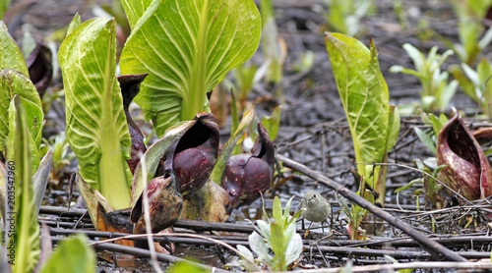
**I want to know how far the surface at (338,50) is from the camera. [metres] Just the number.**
1.531

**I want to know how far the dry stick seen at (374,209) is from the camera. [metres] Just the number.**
1.216

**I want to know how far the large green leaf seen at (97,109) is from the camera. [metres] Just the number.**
1.314

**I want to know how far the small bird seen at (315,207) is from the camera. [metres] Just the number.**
1.355

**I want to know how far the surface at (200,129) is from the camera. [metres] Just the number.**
1.385

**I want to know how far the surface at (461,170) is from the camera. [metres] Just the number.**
1.532

